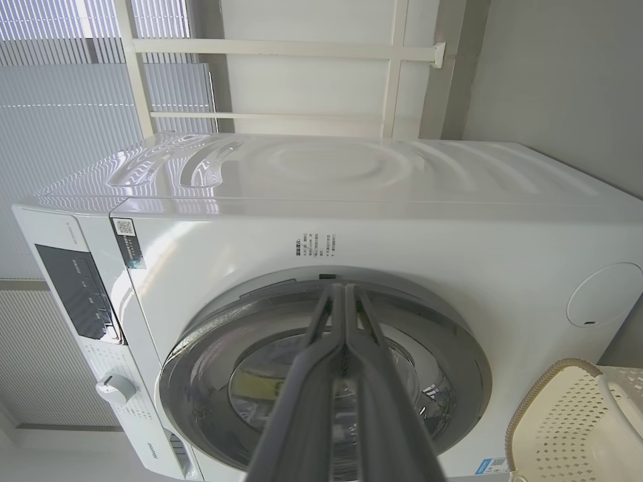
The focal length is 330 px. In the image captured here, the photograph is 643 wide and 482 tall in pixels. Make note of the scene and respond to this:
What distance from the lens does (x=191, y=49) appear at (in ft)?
3.124

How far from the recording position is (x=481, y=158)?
562 mm

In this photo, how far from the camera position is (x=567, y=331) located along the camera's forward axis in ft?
1.397

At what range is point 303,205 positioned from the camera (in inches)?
14.69

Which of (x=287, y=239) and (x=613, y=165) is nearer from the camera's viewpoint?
(x=287, y=239)

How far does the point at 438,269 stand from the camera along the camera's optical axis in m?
0.378

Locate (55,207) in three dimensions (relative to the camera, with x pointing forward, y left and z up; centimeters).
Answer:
(36.7, 29.9, 3.8)

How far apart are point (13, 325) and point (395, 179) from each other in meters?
1.955

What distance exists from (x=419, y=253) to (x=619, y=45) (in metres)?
0.469

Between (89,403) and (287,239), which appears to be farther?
(89,403)

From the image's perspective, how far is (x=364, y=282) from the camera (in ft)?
1.149

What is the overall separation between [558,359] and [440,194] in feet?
1.010

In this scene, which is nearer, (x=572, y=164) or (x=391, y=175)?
(x=391, y=175)

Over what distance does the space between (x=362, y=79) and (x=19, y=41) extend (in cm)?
107.4

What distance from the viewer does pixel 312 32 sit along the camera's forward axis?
98.6cm

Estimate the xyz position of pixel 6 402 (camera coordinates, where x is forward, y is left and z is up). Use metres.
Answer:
(1.826, 1.800, -0.921)

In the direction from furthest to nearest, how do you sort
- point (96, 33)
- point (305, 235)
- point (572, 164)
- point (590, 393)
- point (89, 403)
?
point (89, 403)
point (96, 33)
point (572, 164)
point (590, 393)
point (305, 235)

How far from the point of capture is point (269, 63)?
1.025 m

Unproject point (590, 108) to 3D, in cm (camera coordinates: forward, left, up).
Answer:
(51.2, -45.1, 22.3)

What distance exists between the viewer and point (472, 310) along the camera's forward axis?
1.341ft

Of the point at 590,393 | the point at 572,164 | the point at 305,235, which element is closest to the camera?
the point at 305,235

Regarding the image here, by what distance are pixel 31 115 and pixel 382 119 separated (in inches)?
46.32

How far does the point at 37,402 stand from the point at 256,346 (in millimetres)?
2205
